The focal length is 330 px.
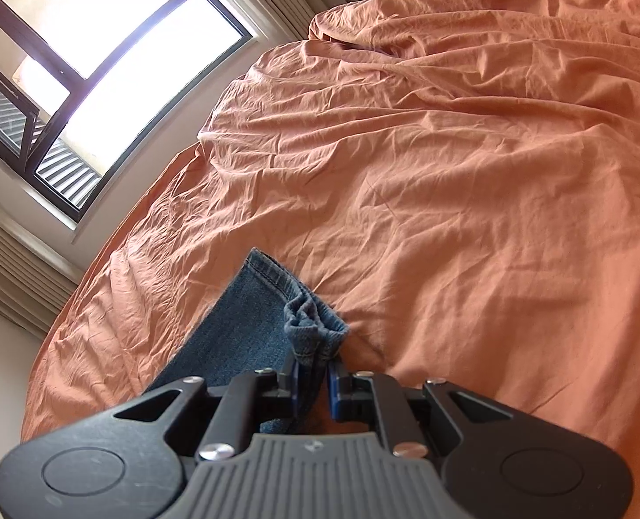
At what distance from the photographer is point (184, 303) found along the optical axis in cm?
34.9

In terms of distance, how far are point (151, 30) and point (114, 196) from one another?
894 millimetres

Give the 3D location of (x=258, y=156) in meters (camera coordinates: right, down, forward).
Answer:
(-0.088, -0.149, 0.453)

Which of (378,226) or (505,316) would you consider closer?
(505,316)

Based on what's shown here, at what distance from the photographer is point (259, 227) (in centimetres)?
32.7

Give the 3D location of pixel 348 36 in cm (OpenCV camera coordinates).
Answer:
(5.4, -41.6, 50.6)

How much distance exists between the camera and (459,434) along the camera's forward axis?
0.057 m

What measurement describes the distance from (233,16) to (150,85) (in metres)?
0.562

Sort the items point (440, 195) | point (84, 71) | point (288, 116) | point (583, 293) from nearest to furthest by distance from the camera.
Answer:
point (583, 293), point (440, 195), point (288, 116), point (84, 71)

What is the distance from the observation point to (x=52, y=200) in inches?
52.39

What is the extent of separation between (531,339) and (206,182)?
57.2cm

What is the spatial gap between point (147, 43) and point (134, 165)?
66.8cm

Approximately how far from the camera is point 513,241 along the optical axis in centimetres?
16.2

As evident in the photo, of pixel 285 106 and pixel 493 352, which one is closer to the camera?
pixel 493 352

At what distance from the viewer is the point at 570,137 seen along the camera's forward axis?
0.151 metres

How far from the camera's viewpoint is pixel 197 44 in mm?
1355

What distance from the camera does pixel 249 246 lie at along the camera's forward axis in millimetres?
327

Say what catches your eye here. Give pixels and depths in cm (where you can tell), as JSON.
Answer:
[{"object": "window", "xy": [77, 71]}, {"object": "bunched leg hem", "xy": [315, 326]}, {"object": "wrinkled orange sheet", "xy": [451, 181], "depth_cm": 20.4}]
